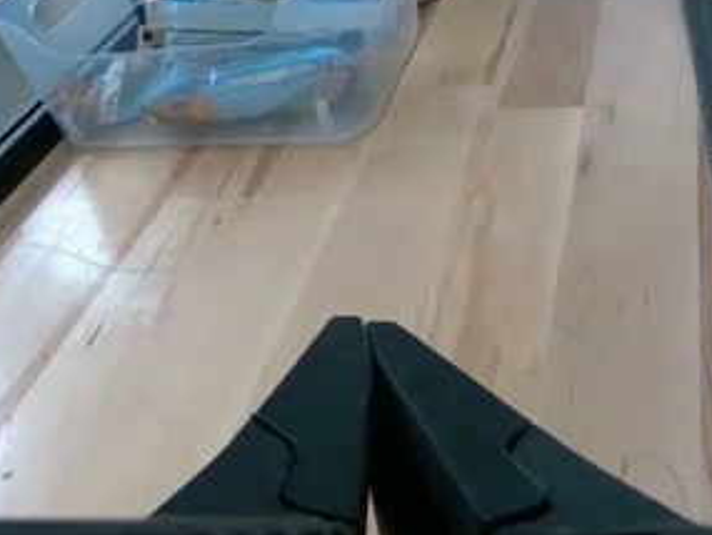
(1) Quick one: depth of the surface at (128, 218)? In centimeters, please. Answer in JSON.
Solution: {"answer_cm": 36.2}
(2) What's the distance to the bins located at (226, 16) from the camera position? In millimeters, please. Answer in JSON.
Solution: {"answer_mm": 357}
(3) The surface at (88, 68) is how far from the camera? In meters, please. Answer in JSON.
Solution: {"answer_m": 0.388}
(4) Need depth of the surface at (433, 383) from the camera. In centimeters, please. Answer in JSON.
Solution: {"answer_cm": 8.4}
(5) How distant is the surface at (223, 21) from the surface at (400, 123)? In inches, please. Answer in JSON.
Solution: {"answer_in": 3.7}
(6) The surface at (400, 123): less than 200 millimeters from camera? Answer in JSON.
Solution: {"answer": false}
